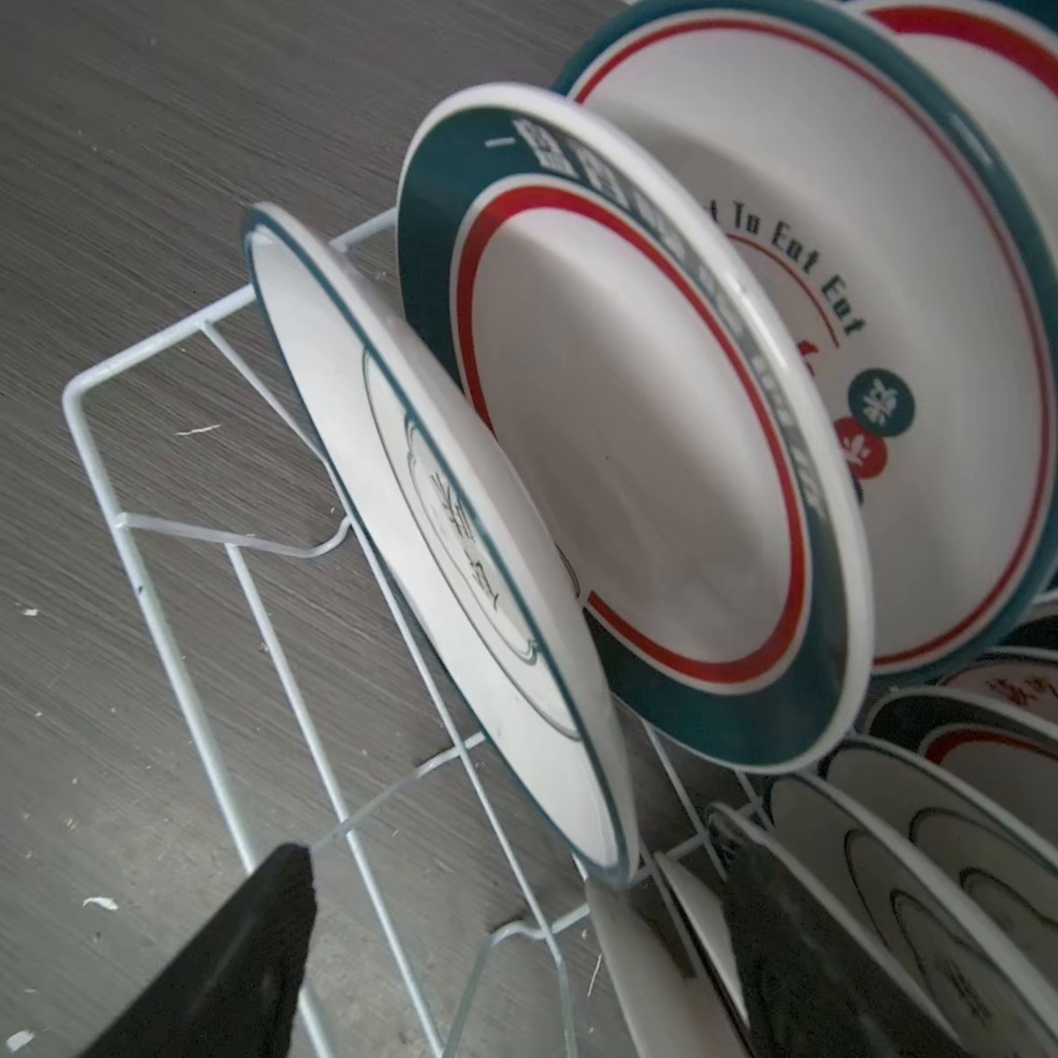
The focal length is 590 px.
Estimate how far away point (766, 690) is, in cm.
15.3
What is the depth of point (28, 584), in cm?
30.2
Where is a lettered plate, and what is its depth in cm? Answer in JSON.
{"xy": [588, 306], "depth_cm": 15.2}
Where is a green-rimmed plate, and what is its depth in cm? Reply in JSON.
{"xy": [853, 182], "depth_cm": 14.2}
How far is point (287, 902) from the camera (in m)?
0.086
